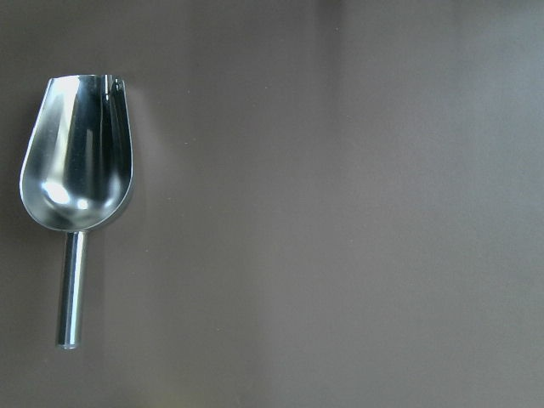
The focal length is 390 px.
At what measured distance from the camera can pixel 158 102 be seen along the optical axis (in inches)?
14.32

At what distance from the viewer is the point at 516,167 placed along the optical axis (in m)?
0.348

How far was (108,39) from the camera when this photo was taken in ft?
1.197

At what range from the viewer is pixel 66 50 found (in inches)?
14.45

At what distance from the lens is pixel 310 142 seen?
35.7 centimetres

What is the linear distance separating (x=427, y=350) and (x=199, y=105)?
305mm

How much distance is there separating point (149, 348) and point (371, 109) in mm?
302

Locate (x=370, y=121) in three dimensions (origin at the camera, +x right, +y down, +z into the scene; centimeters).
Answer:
(8.7, -7.4, 35.4)

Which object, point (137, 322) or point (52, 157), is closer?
point (52, 157)

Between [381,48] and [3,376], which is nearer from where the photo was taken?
[381,48]

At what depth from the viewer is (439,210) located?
0.353m

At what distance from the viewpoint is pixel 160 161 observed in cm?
36.5

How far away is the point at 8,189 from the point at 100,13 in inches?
7.41

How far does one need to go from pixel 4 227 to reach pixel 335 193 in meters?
0.315

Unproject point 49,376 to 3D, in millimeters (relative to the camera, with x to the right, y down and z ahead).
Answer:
(-214, 167, 374)

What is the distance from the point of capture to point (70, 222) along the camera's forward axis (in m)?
0.340

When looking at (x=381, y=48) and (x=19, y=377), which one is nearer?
(x=381, y=48)

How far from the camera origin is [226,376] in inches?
14.39

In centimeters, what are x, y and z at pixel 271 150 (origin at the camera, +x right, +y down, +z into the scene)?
(-0.1, -4.7, 35.9)

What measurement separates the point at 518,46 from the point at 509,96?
45mm

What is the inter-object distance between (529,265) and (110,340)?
39.0 cm
